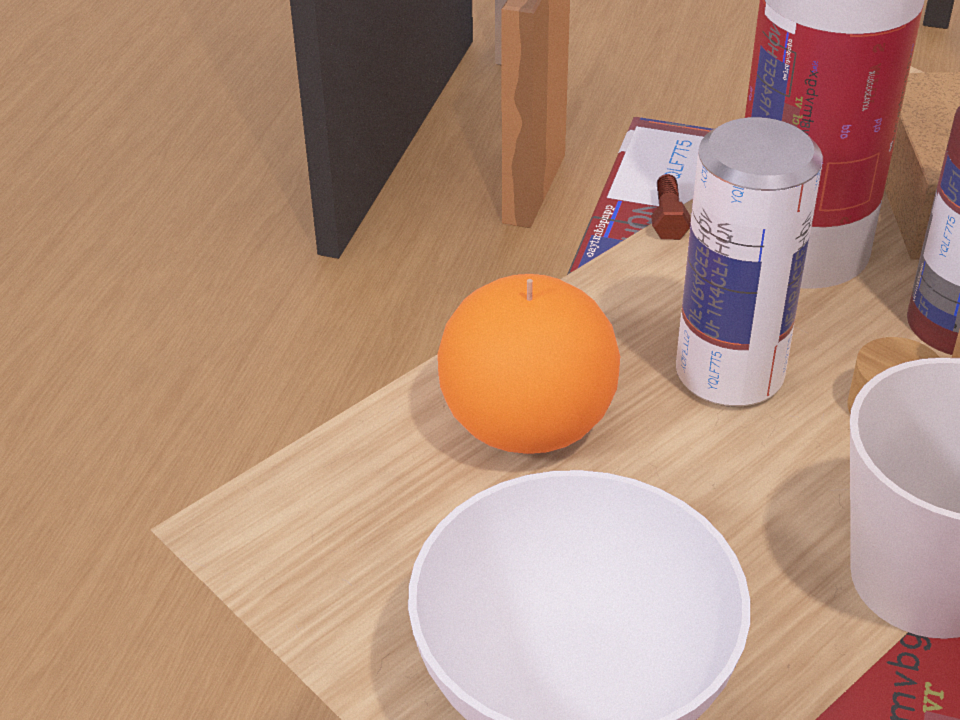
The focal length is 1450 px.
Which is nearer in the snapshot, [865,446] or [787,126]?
[865,446]

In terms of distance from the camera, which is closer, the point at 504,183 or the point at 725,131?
the point at 725,131

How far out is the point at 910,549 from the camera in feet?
1.828

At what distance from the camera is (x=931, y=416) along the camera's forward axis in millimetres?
608

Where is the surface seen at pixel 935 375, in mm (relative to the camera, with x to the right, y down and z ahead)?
(187, 6, 596)

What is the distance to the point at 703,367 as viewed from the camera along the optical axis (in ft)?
2.245

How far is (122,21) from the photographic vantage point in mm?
2780

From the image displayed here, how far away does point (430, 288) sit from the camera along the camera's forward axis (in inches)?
85.26

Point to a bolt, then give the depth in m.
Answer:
(670, 210), 0.786 m

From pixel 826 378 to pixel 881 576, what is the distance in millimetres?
151

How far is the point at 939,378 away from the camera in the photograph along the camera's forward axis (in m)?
0.597

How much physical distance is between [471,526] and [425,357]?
1.467 metres

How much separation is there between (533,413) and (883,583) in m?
0.161

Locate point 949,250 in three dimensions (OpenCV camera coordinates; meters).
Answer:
(0.223, -0.052, 0.692)

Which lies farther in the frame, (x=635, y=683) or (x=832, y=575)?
(x=832, y=575)

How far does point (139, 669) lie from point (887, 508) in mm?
1268

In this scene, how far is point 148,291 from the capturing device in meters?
2.168

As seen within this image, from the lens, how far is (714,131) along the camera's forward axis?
63.4 centimetres
